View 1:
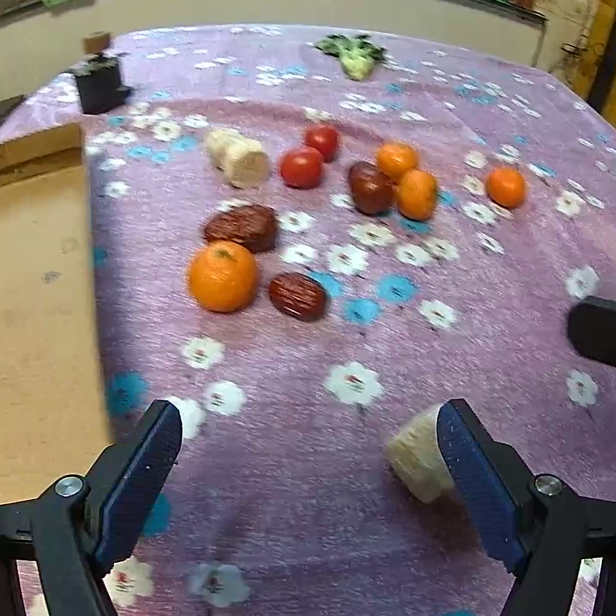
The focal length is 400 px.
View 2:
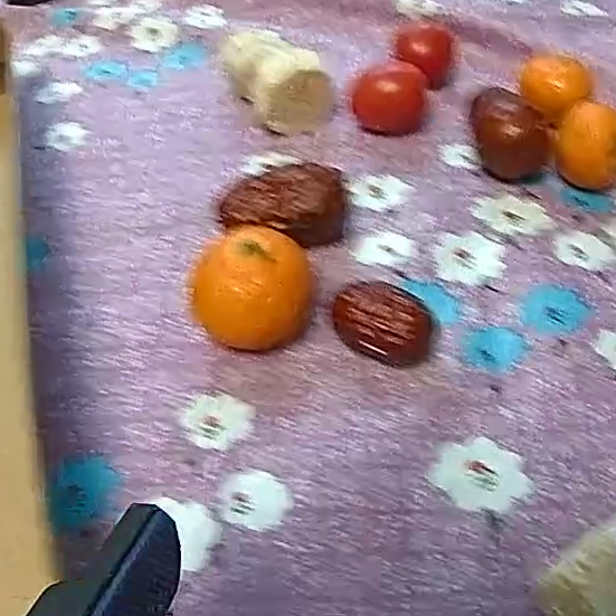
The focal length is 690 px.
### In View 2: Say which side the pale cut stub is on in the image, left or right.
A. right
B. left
A.

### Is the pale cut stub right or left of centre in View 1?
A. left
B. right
B.

